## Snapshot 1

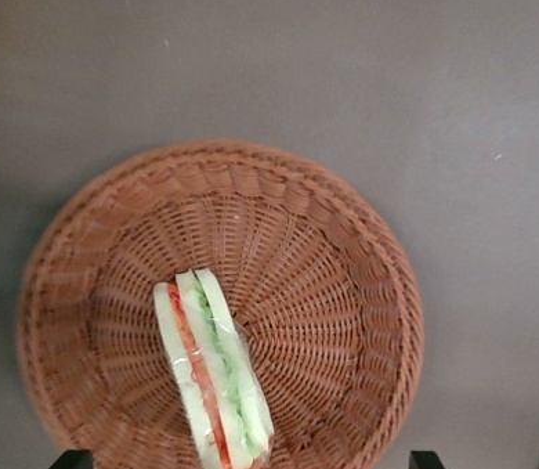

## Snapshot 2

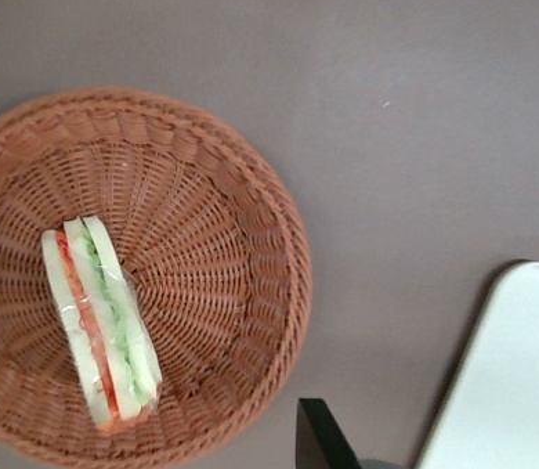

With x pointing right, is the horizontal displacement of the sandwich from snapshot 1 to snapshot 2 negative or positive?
negative
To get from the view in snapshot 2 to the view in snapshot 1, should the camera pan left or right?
left
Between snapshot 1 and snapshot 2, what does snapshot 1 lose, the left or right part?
right
